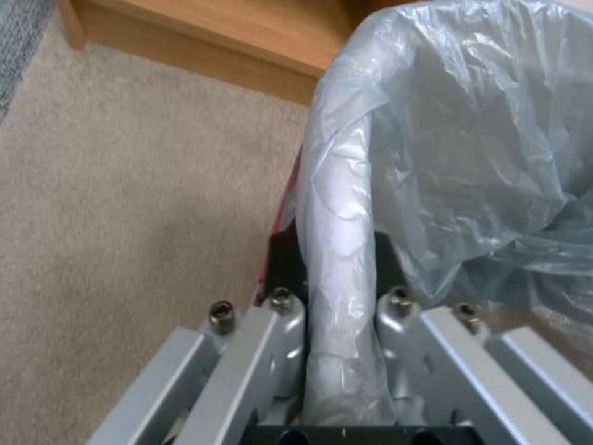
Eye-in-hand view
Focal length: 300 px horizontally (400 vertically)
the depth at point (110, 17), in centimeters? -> 35.4 cm.
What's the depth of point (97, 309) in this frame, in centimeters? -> 27.9 cm.
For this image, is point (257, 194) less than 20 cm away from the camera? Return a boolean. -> False
